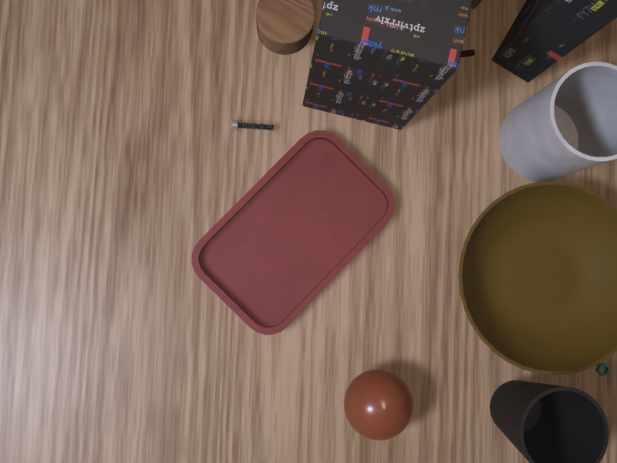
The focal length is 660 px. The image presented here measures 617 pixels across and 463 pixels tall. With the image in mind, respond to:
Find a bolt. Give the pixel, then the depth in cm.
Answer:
(251, 126), 57.0 cm

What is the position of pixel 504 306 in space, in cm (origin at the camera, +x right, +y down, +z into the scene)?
(17.2, 6.6, 57.7)

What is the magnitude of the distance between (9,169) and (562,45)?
18.30 inches

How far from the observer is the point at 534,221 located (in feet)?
1.901

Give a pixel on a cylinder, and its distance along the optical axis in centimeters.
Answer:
(284, 25), 55.4 centimeters

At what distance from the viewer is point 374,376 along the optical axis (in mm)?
529

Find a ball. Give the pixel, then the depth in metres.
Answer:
(378,404), 0.513 metres

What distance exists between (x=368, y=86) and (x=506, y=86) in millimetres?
176

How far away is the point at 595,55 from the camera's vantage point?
0.601 m

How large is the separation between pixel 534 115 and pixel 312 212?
0.197 meters

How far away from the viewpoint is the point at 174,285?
0.564 m

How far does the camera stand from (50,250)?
1.836ft

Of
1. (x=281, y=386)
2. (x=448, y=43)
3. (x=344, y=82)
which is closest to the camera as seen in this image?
(x=448, y=43)

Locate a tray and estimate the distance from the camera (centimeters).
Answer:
(293, 232), 57.1 centimeters

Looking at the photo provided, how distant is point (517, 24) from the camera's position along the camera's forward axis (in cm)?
56.4

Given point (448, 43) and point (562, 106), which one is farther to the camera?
point (562, 106)

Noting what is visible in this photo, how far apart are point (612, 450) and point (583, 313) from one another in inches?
4.87

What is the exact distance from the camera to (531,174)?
57.0 centimetres

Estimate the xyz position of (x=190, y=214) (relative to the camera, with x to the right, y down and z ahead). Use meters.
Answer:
(-0.102, -0.015, 0.569)

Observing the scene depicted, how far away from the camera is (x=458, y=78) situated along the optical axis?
0.592 m

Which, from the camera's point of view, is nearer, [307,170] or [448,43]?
[448,43]
